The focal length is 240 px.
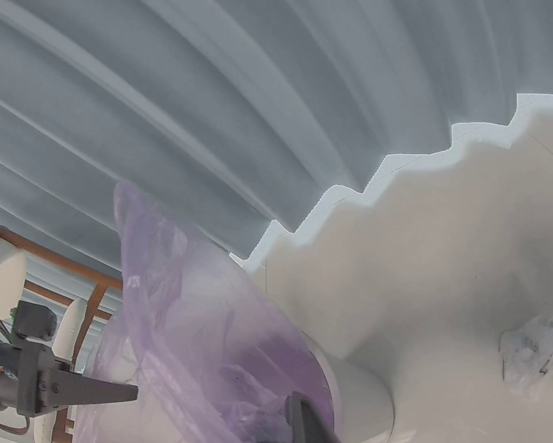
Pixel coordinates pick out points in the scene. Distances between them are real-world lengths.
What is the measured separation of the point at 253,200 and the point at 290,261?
206 mm

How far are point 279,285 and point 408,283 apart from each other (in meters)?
0.352

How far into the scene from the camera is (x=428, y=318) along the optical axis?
352mm

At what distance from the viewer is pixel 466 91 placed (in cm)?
42.0

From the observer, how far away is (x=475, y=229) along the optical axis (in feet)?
1.252

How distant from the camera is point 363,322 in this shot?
43.3 cm

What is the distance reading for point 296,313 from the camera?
1.843ft

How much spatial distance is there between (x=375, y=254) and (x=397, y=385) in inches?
10.91

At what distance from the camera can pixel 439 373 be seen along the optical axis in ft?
0.936

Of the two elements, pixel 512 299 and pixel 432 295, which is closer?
pixel 512 299

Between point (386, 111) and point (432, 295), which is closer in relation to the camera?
point (432, 295)

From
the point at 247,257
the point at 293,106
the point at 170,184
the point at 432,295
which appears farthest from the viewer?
the point at 247,257

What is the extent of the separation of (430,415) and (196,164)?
0.724 meters

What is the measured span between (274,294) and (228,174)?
1.114 feet

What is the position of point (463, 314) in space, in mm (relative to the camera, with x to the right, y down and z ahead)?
(313, 140, 316)

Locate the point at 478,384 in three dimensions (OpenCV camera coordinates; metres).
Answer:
(0.305, 0.226, 0.236)

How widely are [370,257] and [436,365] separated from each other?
26.4 centimetres

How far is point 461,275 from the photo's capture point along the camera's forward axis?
1.168ft

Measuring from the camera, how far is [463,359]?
0.273m

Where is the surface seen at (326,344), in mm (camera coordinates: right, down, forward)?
(104, 254, 459)

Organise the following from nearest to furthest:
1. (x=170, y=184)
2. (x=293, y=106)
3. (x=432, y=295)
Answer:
(x=432, y=295) → (x=293, y=106) → (x=170, y=184)

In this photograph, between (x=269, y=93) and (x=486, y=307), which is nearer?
(x=486, y=307)

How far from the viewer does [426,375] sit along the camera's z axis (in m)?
0.297
